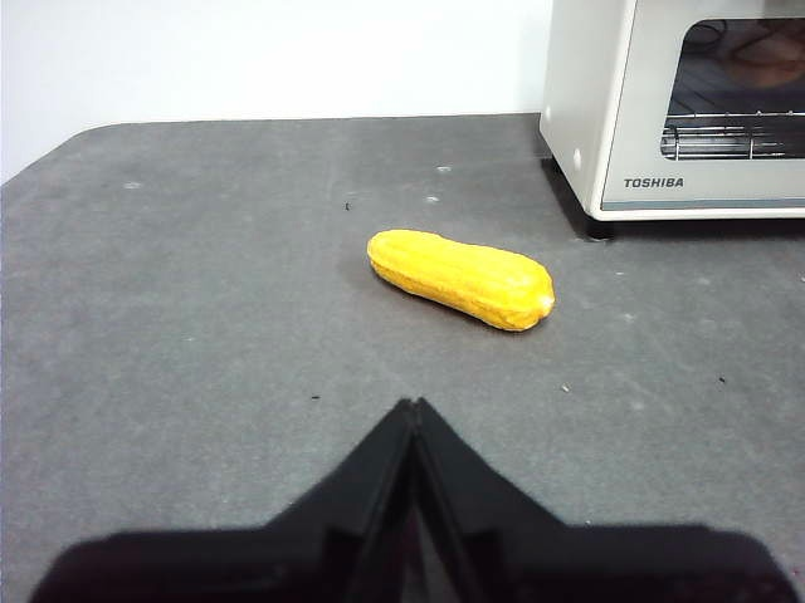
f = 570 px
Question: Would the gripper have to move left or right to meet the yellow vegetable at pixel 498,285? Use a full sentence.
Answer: Relative to the end effector, the yellow vegetable at pixel 498,285 falls on the right.

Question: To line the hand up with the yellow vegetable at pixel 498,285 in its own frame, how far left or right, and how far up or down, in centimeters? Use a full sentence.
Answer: To line the gripper up with the yellow vegetable at pixel 498,285 in its own frame, it should move 4.9 centimeters to the right and 3.5 centimeters down.

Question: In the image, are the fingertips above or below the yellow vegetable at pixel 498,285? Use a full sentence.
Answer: The fingertips appear below the yellow vegetable at pixel 498,285 in the image.

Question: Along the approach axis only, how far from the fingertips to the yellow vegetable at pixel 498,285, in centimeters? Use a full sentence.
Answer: The yellow vegetable at pixel 498,285 lies ahead of the gripper tips, along the gripper axis, by 20.5 centimeters.

